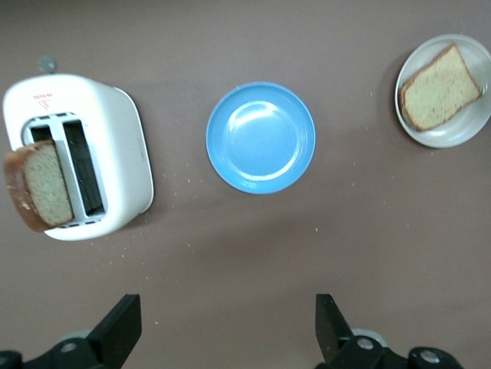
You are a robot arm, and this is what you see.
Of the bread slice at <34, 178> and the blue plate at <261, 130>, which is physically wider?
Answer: The blue plate
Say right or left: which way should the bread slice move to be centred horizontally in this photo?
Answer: Right
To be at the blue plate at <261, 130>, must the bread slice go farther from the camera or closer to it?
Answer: Farther
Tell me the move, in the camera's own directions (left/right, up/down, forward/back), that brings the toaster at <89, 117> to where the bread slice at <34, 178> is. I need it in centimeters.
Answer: Left by 3.9 cm, then down by 8.1 cm, then back by 4.4 cm
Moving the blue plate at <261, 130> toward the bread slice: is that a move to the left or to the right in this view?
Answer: Left
